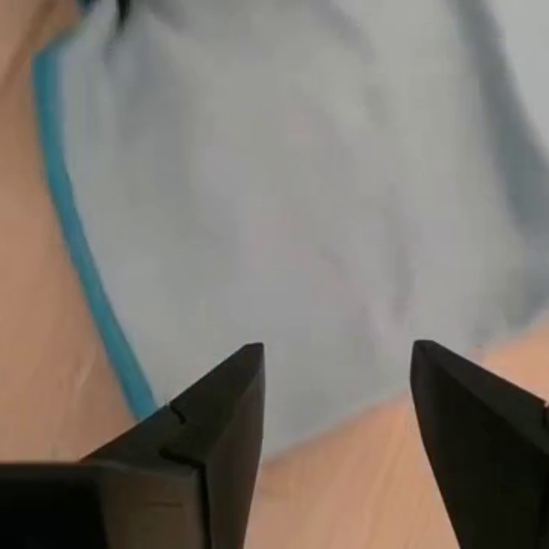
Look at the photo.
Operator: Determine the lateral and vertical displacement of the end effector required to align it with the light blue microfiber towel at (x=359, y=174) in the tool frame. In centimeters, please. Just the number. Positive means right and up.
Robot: [+1.6, +2.6]
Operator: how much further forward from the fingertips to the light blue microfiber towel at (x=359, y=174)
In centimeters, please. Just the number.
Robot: 9.0
